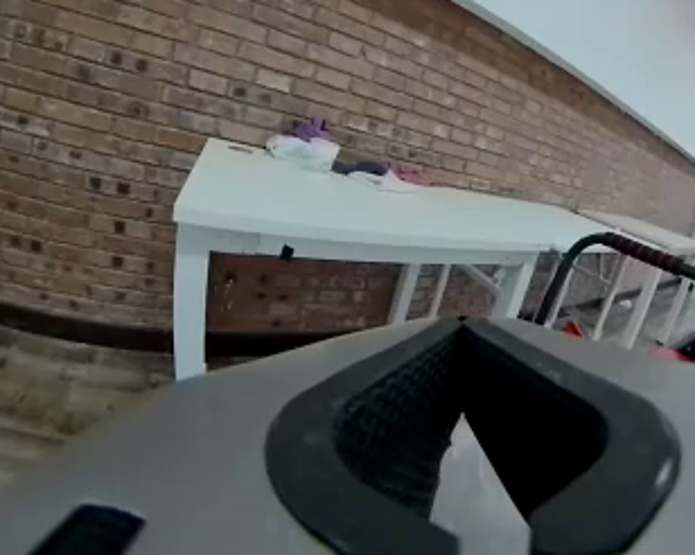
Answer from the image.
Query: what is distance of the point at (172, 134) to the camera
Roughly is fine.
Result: ~905 millimetres
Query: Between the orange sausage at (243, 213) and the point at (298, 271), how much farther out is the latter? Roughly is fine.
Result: This image doesn't seem to have an orange sausage in it.
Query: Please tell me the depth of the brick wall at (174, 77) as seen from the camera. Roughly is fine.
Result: ~828 millimetres
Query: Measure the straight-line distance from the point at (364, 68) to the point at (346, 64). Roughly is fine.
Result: ~62 millimetres
